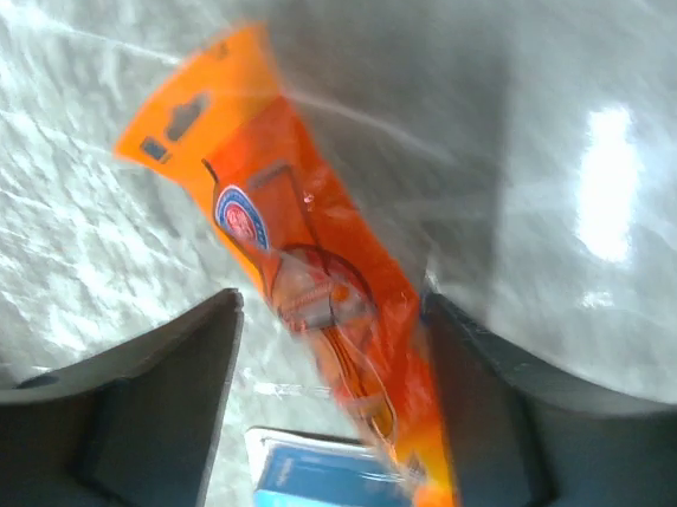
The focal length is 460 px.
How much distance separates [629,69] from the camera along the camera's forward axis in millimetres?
121

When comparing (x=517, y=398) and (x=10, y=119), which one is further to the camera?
(x=10, y=119)

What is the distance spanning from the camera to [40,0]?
15.8 cm

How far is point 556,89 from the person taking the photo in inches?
5.01

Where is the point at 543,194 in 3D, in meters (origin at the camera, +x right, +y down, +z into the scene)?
(0.063, -0.018, 0.140)

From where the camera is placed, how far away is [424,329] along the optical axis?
0.482ft

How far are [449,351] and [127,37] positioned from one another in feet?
0.474

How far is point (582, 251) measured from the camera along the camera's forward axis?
0.143m

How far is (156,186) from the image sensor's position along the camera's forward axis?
176mm

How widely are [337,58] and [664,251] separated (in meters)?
0.115

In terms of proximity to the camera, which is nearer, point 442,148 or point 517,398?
point 517,398

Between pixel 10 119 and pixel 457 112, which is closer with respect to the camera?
pixel 457 112

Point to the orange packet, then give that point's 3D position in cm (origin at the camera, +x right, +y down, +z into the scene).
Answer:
(317, 280), at (-0.6, 0.8, 13.7)

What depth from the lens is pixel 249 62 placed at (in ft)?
0.459

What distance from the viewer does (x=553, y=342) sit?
0.158 meters

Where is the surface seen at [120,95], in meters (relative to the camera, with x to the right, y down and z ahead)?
(-0.078, -0.056, 0.165)

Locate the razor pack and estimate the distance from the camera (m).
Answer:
(317, 239), 0.133 m

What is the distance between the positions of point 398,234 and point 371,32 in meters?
0.064

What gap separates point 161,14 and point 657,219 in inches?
6.57
